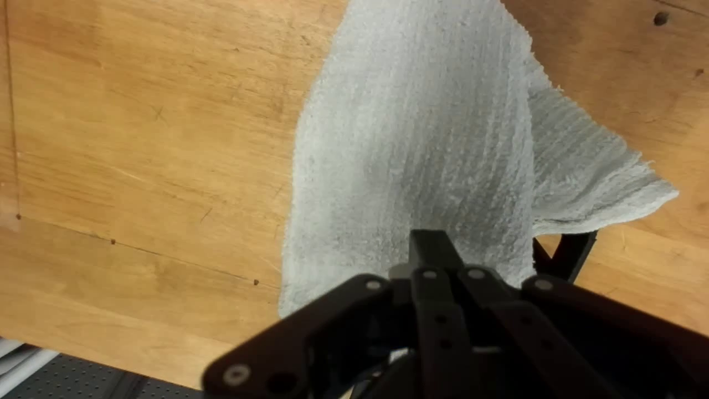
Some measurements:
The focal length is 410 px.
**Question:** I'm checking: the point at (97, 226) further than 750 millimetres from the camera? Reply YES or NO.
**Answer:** NO

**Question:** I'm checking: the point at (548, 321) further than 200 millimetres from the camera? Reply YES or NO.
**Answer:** NO

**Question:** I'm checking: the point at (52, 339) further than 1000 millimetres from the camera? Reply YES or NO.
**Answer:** NO

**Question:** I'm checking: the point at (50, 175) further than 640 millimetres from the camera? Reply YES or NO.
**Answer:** NO

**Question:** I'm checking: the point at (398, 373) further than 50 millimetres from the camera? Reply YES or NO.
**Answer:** YES

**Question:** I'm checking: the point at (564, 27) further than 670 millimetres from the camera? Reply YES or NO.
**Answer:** NO

